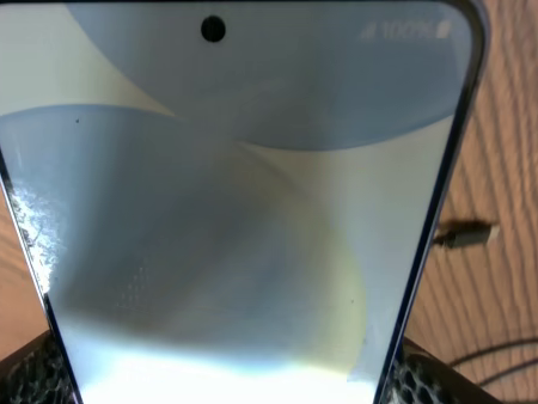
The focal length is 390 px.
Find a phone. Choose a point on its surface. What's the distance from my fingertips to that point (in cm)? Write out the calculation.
Where the fingertips would meet: at (229, 353), depth ≈ 9.5 cm
Phone: at (222, 135), depth ≈ 6.0 cm
Ahead = object depth − fingertip depth = 6.0 − 9.5 = -3.5 cm
Right of the fingertips ≈ -0.1 cm
Down from the fingertips ≈ -4.6 cm
Total distance = √(ahead² + right² + down²) = √((-3.5)² + (-0.1)² + (-4.6)²) = 5.8 cm
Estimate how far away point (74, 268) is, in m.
0.074
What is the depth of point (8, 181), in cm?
6.5
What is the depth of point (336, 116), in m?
0.058
